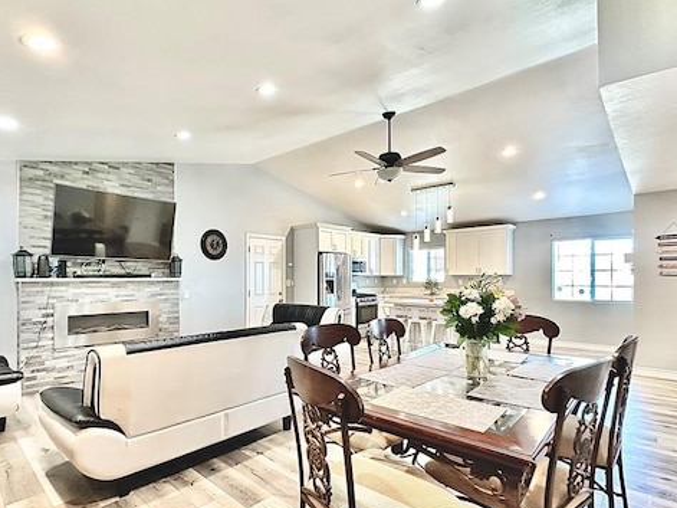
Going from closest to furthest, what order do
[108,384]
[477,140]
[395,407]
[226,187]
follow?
[395,407] < [108,384] < [477,140] < [226,187]

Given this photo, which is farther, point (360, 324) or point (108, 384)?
point (360, 324)

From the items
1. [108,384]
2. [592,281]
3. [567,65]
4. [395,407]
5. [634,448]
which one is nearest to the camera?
[395,407]

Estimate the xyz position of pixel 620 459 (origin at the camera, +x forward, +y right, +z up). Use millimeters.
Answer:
(2318, 1544, -1152)

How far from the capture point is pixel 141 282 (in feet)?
17.5

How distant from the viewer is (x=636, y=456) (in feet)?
10.4

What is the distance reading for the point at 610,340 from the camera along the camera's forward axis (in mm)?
7482

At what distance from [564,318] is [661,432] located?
450 centimetres

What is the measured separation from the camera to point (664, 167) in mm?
4693

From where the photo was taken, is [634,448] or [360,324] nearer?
[634,448]

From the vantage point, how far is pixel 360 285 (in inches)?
360

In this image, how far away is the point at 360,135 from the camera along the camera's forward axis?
5.61 m

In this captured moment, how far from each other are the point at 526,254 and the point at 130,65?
25.4ft

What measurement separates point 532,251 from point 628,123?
503 cm

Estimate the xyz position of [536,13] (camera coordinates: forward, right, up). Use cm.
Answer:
(284, 127, 156)

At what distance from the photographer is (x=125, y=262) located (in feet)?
17.5

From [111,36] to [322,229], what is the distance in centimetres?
542

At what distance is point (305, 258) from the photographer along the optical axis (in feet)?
24.5

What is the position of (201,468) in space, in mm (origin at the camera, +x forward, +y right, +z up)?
(2666, -990, -1543)

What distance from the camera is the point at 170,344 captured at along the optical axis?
2.49 metres

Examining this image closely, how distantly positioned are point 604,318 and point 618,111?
548cm

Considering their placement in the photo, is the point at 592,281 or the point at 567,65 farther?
the point at 592,281

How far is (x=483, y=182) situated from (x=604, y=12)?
3.92 m
